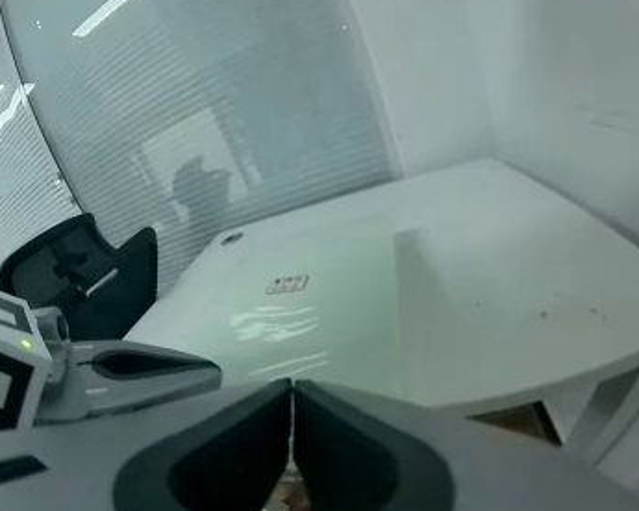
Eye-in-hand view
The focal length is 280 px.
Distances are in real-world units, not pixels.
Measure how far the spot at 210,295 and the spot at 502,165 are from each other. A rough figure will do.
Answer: 71 cm
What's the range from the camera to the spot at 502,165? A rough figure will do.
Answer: 58 cm
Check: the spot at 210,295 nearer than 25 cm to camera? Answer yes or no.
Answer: no
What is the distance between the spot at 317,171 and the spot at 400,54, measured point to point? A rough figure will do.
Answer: 37 cm
